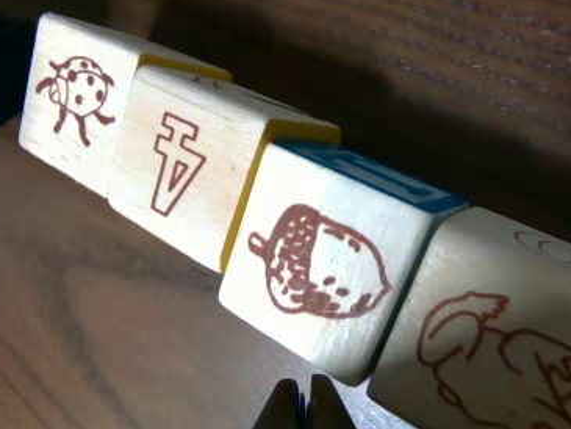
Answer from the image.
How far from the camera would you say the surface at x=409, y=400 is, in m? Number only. 0.070
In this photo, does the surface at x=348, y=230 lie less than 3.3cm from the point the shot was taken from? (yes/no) No
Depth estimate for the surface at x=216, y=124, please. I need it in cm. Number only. 8.4
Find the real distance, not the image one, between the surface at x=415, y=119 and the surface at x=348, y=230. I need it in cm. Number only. 3.5
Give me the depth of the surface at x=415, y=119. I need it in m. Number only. 0.098
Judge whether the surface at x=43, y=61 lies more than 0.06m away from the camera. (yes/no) Yes
